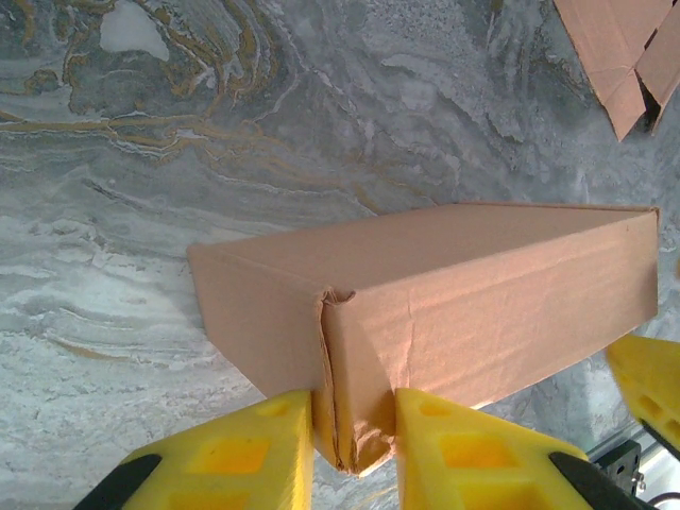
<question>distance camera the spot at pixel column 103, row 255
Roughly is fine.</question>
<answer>15 cm</answer>
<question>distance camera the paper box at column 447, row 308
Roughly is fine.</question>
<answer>10 cm</answer>
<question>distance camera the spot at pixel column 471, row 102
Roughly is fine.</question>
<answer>24 cm</answer>
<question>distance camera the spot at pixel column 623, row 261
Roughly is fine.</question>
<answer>14 cm</answer>
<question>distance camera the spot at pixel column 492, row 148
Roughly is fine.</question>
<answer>25 cm</answer>
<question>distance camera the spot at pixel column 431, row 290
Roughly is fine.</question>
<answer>9 cm</answer>
